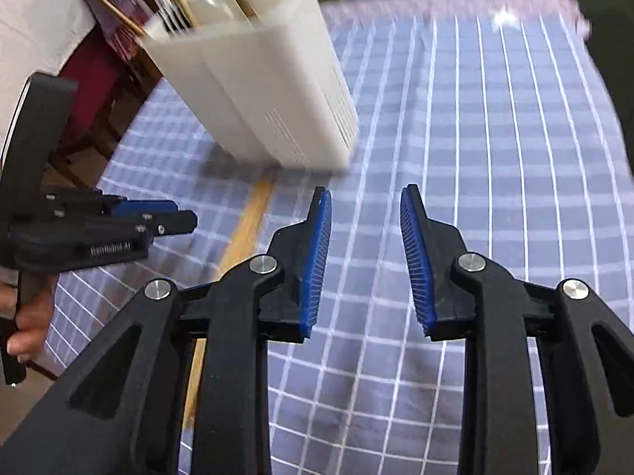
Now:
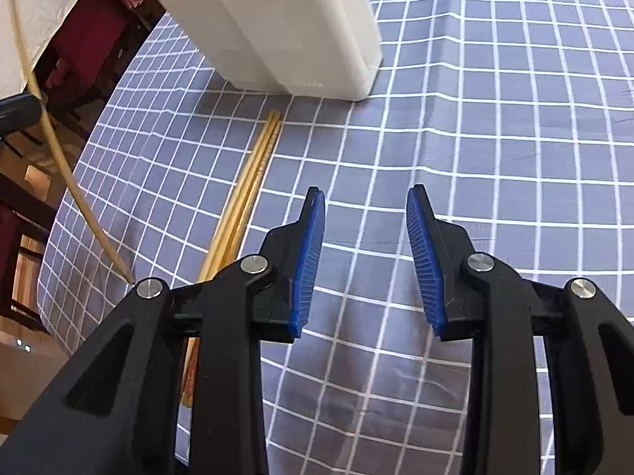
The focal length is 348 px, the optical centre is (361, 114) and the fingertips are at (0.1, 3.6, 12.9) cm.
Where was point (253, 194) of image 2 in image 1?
[249, 248]
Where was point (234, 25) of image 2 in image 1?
[235, 109]
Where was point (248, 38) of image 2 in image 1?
[246, 120]
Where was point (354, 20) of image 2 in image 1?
[334, 107]
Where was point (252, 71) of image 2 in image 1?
[249, 146]
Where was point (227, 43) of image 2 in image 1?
[227, 122]
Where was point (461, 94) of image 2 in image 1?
[426, 160]
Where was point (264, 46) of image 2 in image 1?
[259, 127]
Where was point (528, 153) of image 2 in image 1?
[483, 209]
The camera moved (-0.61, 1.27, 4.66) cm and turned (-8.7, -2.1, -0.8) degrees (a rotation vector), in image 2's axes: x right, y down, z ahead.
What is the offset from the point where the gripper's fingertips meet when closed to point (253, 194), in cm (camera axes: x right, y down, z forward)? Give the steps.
Same point in image 1: (249, 248)
Lens distortion: too large to triangulate
Depth ≈ 23.0 cm
Right of the camera ≈ -7.5 cm
Down from the camera ≈ 5.5 cm
Offset = (right, down, depth) - fingertips = (-7.5, 5.5, 23.0) - (0.1, 3.6, 12.9) = (-7.6, 1.9, 10.1) cm
Would closing now pinch that exact spot? no
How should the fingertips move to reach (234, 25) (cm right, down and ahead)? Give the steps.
Same point in image 1: (235, 109)
Lens distortion: too large to triangulate
Depth ≈ 21.0 cm
Right of the camera ≈ -8.2 cm
Down from the camera ≈ -5.8 cm
Offset = (right, down, depth) - fingertips = (-8.2, -5.8, 21.0) - (0.1, 3.6, 12.9) = (-8.3, -9.4, 8.1) cm
Would closing now pinch that exact spot? no
